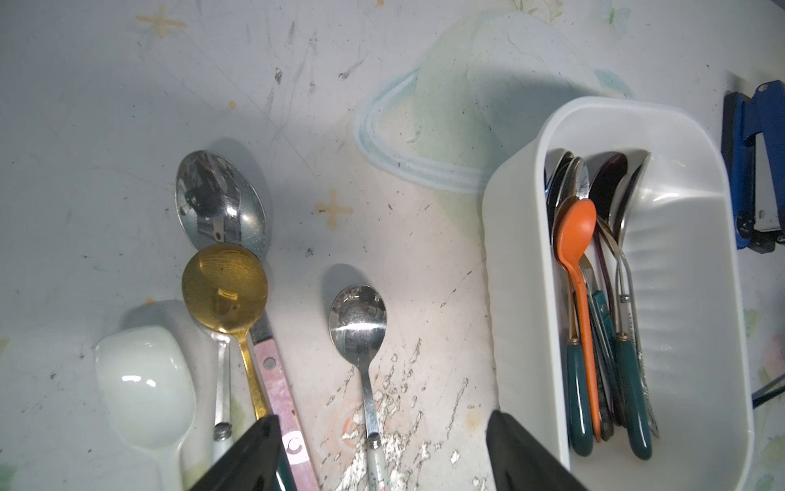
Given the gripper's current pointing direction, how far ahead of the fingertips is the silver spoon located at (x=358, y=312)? 2.6 inches
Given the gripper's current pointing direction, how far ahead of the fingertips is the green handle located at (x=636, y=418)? 2.8 inches
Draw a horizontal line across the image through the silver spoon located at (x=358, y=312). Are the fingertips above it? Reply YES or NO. NO
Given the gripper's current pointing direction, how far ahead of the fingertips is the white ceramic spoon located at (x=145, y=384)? 1.3 inches
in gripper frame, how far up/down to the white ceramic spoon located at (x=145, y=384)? 1.0 inches down
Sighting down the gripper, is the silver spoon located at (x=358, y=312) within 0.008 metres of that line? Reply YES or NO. NO
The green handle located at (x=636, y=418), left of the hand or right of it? right
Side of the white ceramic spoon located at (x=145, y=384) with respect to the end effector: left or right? left
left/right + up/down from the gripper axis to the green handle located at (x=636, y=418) 7.5 inches right, 4.1 inches down
